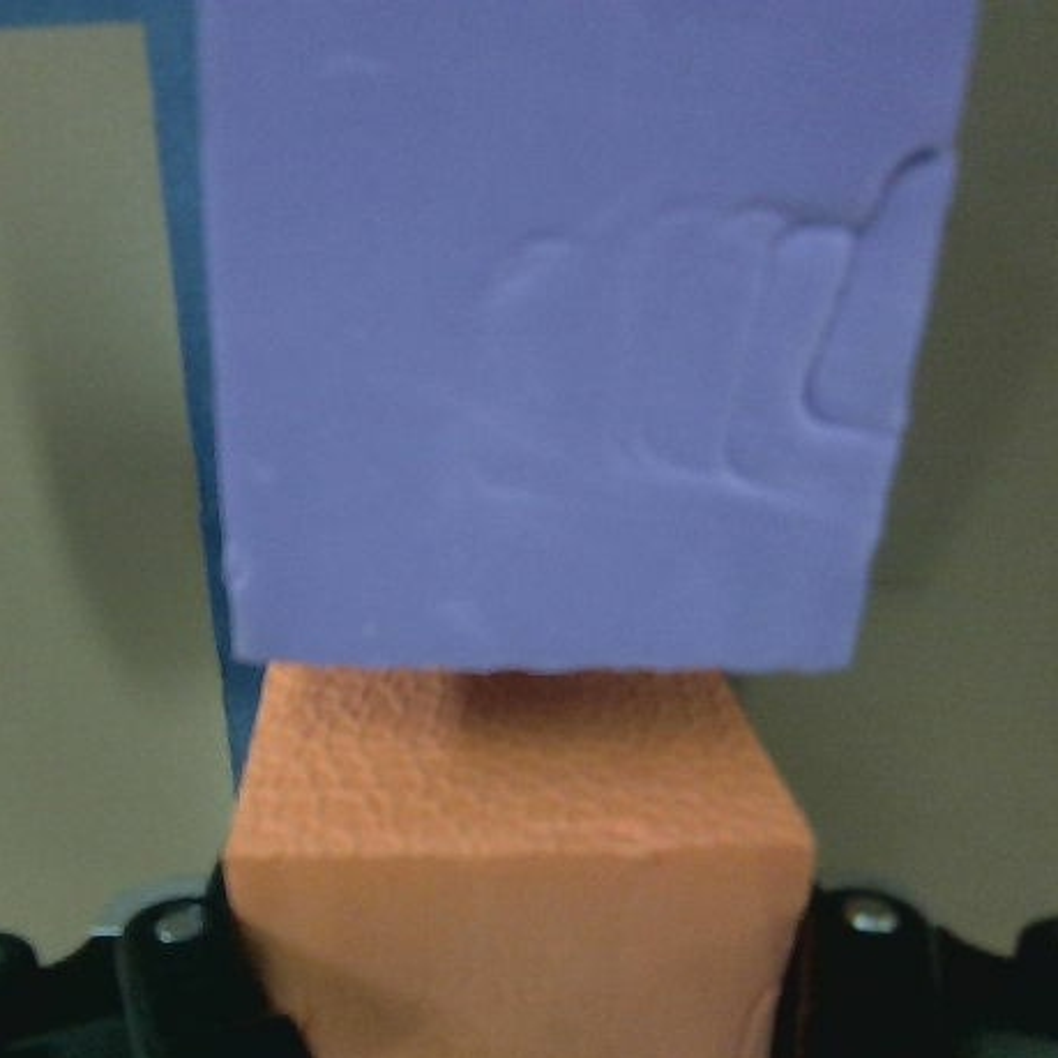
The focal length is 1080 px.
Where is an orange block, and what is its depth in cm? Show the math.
Position in the image: (515, 854)
Edge pixels: (228, 884), (804, 896)
Size in the image = sqrt((804 - 228)^2 + (896 - 884)^2) = 576 px
Real size: about 5.7 cm
Distance = focal length * real size / size in the image = 1080 * 5.7 / 576 = 10.7 cm
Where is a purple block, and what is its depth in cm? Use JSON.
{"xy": [561, 321], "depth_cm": 8.9}
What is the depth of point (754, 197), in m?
0.085
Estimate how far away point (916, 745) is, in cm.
17.3
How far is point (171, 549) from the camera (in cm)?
16.2
